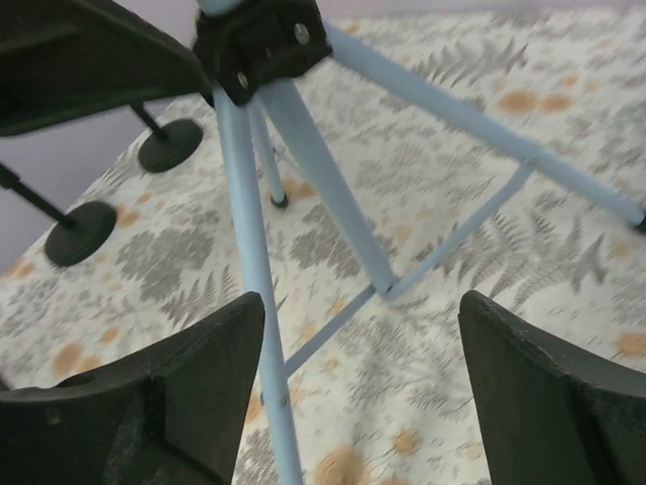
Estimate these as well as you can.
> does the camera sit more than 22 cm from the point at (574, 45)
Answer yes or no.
yes
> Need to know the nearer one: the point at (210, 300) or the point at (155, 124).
The point at (210, 300) is closest.
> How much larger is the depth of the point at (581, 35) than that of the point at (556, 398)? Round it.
It's 42 cm deeper.
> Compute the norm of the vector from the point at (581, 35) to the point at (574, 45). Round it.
Best guess: 2 cm.
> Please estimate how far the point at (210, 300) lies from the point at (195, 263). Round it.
They're about 7 cm apart.
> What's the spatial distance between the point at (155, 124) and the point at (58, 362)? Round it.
Close to 35 cm.
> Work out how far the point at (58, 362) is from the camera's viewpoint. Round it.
Looks like 51 cm.
